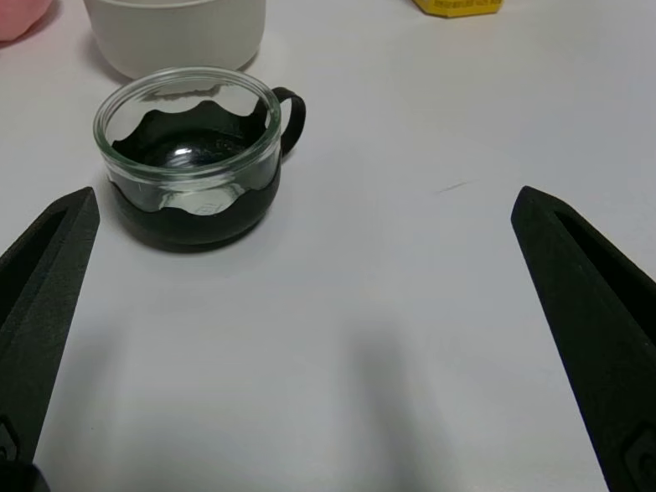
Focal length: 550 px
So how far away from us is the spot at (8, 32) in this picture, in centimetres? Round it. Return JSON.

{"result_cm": 35}

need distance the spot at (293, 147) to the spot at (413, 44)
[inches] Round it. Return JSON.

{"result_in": 6}

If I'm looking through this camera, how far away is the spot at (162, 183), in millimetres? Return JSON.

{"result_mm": 205}

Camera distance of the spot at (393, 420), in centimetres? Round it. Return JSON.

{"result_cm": 19}

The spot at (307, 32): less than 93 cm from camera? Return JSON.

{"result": true}

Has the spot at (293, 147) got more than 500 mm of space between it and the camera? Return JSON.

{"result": false}

